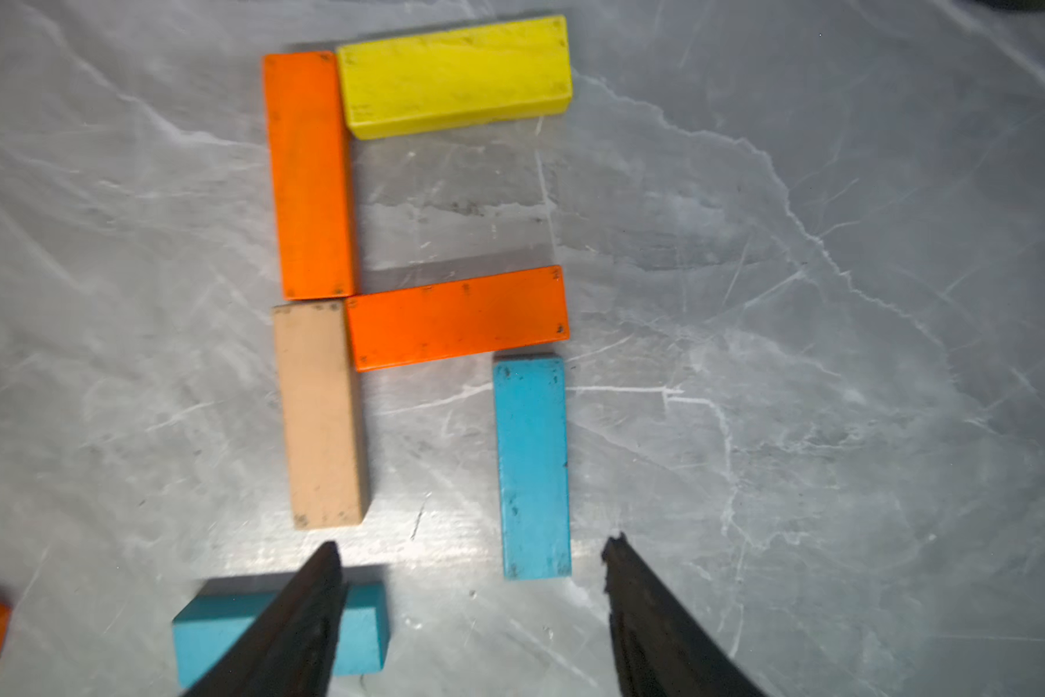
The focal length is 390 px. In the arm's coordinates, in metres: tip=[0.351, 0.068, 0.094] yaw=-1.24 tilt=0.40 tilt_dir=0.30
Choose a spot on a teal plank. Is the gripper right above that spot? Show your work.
Teal plank: at (534, 469)
Where the gripper would land: (476, 444)
Error right in the picture ≈ 0.025 m
Error up in the picture ≈ -0.005 m
Picture right, in the arm's axes = (cos(yaw), sin(yaw)) = (cos(-1.24), sin(-1.24)) = (0.325, -0.946)
Picture up, in the arm's axes = (-sin(yaw), cos(yaw)) = (0.946, 0.325)
Move = error right × picture right + error up × picture up = 0.025 × (0.325, -0.946) + (-0.005) × (0.946, 0.325) = (0.003, -0.025) m
Target = tip + move = (0.351, 0.068) + (0.003, -0.025) = (0.354, 0.043) m
Length of the move = √(0.003² + (-0.025)²) = 0.025 m
Lined up (within 0.02 m)? 0.025 ≥ 0.02, so no
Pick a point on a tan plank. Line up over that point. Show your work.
Tan plank: at (323, 423)
Where the gripper would land: (476, 444)
Error right in the picture ≈ -0.064 m
Error up in the picture ≈ 0.014 m
Picture right, in the arm's axes = (cos(yaw), sin(yaw)) = (cos(-1.24), sin(-1.24)) = (0.325, -0.946)
Picture up, in the arm's axes = (-sin(yaw), cos(yaw)) = (0.946, 0.325)
Move = error right × picture right + error up × picture up = -0.064 × (0.325, -0.946) + 0.014 × (0.946, 0.325) = (-0.008, 0.065) m
Target = tip + move = (0.351, 0.068) + (-0.008, 0.065) = (0.343, 0.133) m
Length of the move = √((-0.008)² + 0.065²) = 0.065 m
Already lined up (within 0.02 m)? 0.065 ≥ 0.02, so no
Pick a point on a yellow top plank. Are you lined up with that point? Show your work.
Yellow top plank: at (451, 74)
Where the gripper would land: (476, 444)
Error right in the picture ≈ -0.010 m
Error up in the picture ≈ 0.144 m
Picture right, in the arm's axes = (cos(yaw), sin(yaw)) = (cos(-1.24), sin(-1.24)) = (0.325, -0.946)
Picture up, in the arm's axes = (-sin(yaw), cos(yaw)) = (0.946, 0.325)
Move = error right × picture right + error up × picture up = -0.010 × (0.325, -0.946) + 0.144 × (0.946, 0.325) = (0.133, 0.056) m
Target = tip + move = (0.351, 0.068) + (0.133, 0.056) = (0.484, 0.124) m
Length of the move = √(0.133² + 0.056²) = 0.144 m
Lined up (within 0.02 m)? 0.144 ≥ 0.02, so no
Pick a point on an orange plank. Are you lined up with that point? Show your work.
Orange plank: at (307, 151)
Where the gripper would land: (476, 444)
Error right in the picture ≈ -0.068 m
Error up in the picture ≈ 0.117 m
Picture right, in the arm's axes = (cos(yaw), sin(yaw)) = (cos(-1.24), sin(-1.24)) = (0.325, -0.946)
Picture up, in the arm's axes = (-sin(yaw), cos(yaw)) = (0.946, 0.325)
Move = error right × picture right + error up × picture up = -0.068 × (0.325, -0.946) + 0.117 × (0.946, 0.325) = (0.089, 0.102) m
Target = tip + move = (0.351, 0.068) + (0.089, 0.102) = (0.440, 0.170) m
Length of the move = √(0.089² + 0.102²) = 0.135 m
Lined up (within 0.02 m)? 0.135 ≥ 0.02, so no
